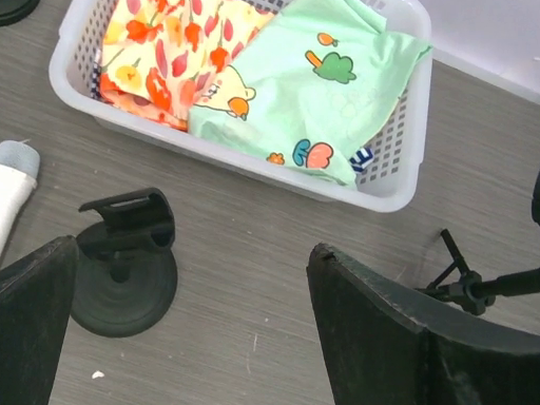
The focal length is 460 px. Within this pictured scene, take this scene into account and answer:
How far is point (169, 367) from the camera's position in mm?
420

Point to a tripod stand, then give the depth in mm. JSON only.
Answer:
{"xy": [497, 283], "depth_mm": 423}

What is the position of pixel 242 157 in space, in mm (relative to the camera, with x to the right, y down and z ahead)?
(-25, -39, 394)

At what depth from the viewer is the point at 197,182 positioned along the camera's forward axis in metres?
0.484

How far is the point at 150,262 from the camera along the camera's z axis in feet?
1.394

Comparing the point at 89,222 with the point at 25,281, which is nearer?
the point at 25,281

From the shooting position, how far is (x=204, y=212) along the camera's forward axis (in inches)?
18.79

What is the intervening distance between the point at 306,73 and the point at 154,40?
16.7 cm

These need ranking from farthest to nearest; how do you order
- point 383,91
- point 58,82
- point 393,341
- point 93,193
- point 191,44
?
point 383,91 > point 191,44 > point 93,193 > point 58,82 > point 393,341

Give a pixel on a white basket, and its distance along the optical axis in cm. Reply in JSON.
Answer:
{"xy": [78, 38], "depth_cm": 38.1}

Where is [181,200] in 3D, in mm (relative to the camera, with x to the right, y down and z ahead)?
(-93, -2, 472)

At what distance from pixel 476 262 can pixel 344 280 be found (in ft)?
1.679

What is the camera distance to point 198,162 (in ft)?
1.612

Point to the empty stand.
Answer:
[122, 270]

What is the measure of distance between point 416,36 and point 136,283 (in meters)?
0.393

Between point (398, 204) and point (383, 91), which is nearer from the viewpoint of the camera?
point (398, 204)

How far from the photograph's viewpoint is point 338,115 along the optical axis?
1.613 feet

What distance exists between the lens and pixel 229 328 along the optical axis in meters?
0.451

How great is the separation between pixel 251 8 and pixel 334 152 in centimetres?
20.1

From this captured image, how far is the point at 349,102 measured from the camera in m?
0.501
